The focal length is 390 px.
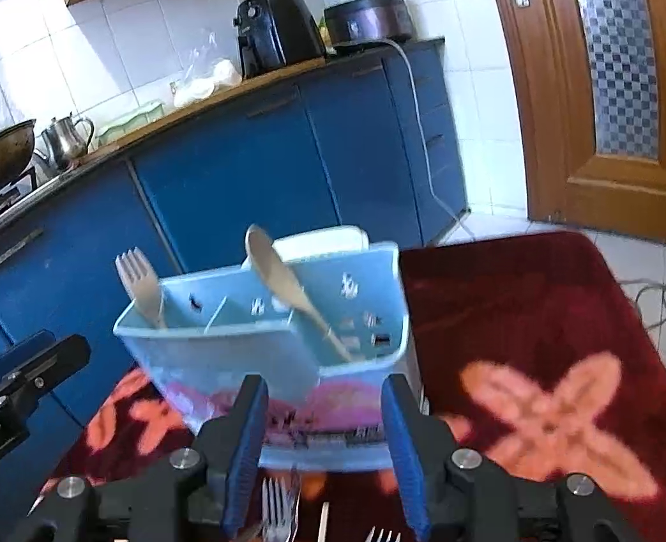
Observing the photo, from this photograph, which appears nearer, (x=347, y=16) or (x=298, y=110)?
(x=298, y=110)

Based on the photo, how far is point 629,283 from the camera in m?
1.03

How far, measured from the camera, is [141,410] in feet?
1.20

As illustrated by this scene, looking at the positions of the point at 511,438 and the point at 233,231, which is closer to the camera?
the point at 511,438

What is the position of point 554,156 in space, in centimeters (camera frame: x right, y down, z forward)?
(83.3, -43.4, 126.0)

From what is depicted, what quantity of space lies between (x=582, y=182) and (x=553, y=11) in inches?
25.08

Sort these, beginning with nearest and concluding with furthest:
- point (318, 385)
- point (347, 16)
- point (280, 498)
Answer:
1. point (318, 385)
2. point (280, 498)
3. point (347, 16)

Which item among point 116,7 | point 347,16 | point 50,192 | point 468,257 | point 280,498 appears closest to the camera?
point 280,498

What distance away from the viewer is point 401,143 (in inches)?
49.44

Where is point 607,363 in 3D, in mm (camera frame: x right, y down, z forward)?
(225, 73, 256)

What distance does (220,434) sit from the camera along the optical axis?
0.287ft

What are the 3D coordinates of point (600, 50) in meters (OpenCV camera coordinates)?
(0.889, -0.738, 0.920)

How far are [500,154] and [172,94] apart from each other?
1.26 meters

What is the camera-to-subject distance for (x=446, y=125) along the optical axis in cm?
144.2

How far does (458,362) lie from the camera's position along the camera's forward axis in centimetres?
31.4

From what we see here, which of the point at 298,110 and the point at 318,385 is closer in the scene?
the point at 318,385

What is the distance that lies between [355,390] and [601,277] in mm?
302

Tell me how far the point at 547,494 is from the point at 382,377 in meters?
0.14

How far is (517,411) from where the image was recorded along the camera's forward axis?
25.4cm

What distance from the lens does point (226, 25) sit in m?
1.08

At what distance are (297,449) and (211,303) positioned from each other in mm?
123

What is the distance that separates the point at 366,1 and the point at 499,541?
4.873ft

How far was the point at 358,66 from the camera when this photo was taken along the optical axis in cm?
104.7
